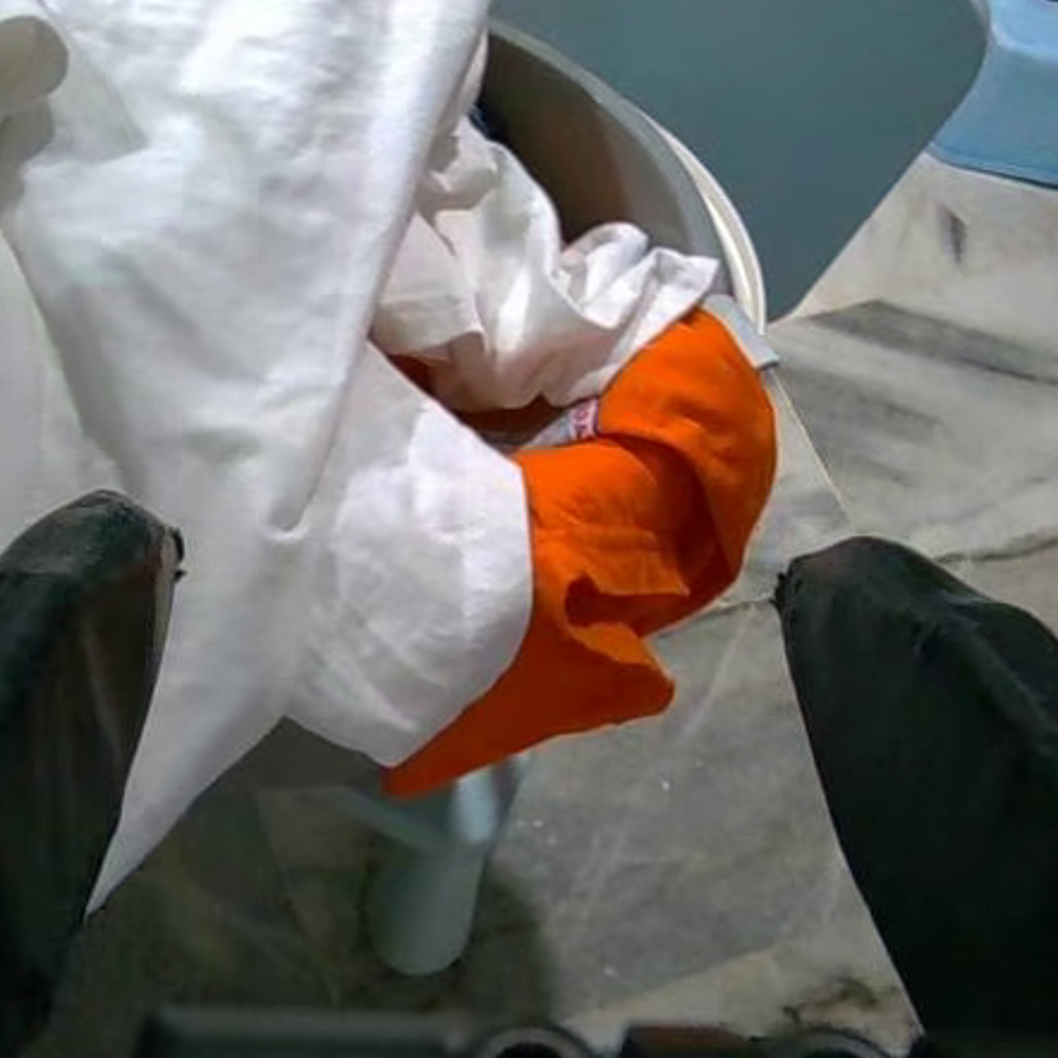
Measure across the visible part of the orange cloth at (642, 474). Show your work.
True span ≈ 15.3 cm
Endpoints: (532, 745), (708, 315)
Span in the image = √((708 - 532)² + (745 - 315)²) = 465 px
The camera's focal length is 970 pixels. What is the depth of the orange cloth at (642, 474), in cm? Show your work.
Depth = focal length · true span / span in the image = 970 · 15.3 / 465 = 31.9 cm
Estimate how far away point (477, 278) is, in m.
0.345
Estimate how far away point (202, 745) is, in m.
0.251
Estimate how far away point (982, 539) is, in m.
1.065
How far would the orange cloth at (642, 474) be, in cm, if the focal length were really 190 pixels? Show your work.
Depth = focal length · true span / span in the image = 190 · 15.3 / 465 = 6.3 cm
